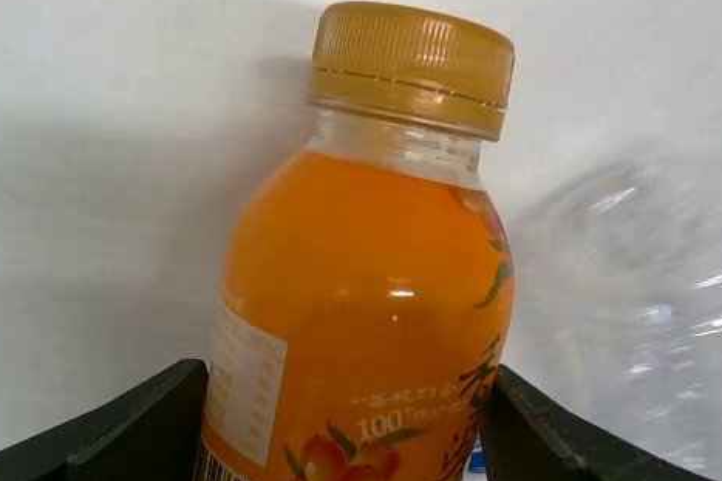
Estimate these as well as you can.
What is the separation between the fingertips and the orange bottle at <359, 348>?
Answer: Approx. 4.5 cm
